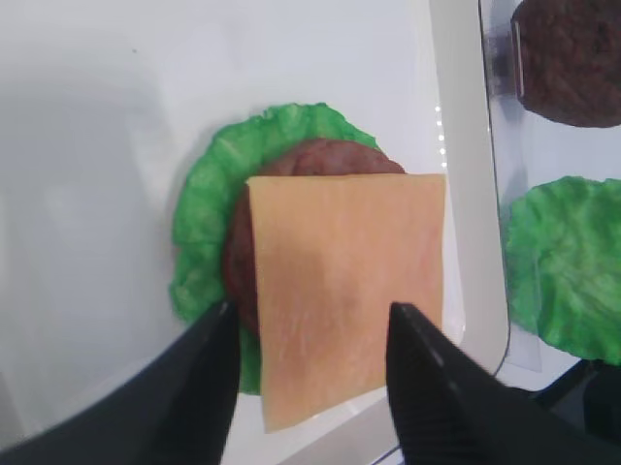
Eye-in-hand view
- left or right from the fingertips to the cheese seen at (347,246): right
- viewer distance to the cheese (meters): 0.168
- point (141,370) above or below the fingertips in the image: below
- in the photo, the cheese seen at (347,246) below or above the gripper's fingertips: above
